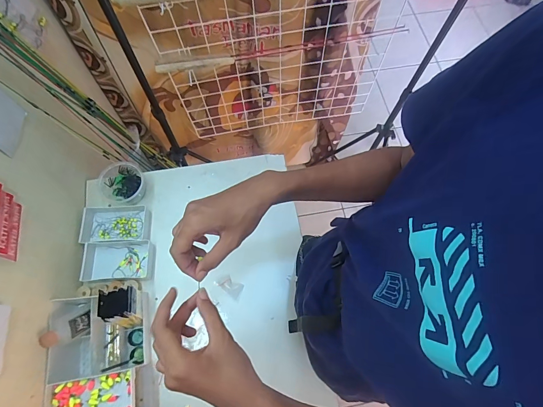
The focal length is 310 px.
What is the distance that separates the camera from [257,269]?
2.362ft

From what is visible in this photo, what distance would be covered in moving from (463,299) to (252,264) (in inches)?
20.90

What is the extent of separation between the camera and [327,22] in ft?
2.598

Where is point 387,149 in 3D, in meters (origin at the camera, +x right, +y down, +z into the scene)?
(0.159, -0.074, 0.432)

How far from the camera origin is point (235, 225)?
35.4 centimetres

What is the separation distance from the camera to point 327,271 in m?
0.482

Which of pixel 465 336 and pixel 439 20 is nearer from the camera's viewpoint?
pixel 465 336

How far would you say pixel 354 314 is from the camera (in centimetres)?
38.6

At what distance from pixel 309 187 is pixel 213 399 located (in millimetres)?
252

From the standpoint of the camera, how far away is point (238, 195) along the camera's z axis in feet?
1.201

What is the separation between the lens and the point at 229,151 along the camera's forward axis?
55.45 inches

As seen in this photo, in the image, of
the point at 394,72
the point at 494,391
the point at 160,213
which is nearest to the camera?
the point at 494,391

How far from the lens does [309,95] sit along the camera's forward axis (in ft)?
3.405

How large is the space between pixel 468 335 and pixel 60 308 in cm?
66.2

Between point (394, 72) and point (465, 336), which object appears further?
point (394, 72)

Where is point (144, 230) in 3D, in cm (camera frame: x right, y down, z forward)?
(-29.3, 6.2, 72.0)

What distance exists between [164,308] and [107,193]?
0.514 meters

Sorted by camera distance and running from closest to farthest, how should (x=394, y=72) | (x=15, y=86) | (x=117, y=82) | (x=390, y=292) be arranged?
(x=390, y=292), (x=15, y=86), (x=117, y=82), (x=394, y=72)

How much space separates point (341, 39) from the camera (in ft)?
2.663

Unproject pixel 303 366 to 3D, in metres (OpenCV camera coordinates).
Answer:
(0.063, 0.321, 0.617)

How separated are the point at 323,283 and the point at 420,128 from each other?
0.851 feet

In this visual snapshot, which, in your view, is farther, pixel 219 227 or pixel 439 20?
pixel 439 20

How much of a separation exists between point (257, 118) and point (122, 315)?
759mm
